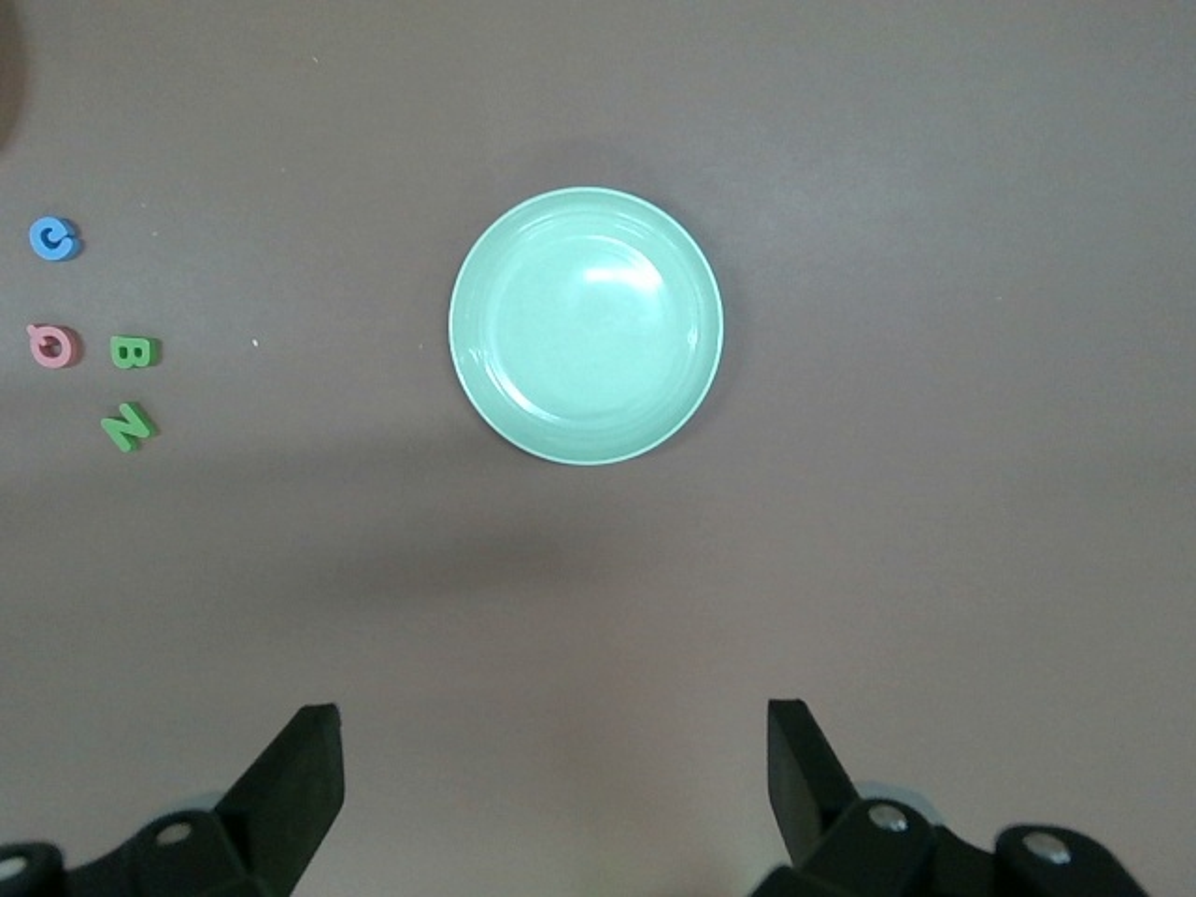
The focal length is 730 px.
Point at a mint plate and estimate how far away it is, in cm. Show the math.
Location: (583, 324)
Edge pixels: (586, 187), (586, 466)
Size in the image = 466 − 187 = 279 px
True size ≈ 19.9 cm
Distance = focal length × true size ÷ size in the image = 730 × 19.9 ÷ 279 = 52.1 cm
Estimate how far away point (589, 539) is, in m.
0.575
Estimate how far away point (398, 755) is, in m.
0.618
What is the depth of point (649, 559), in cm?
57.5
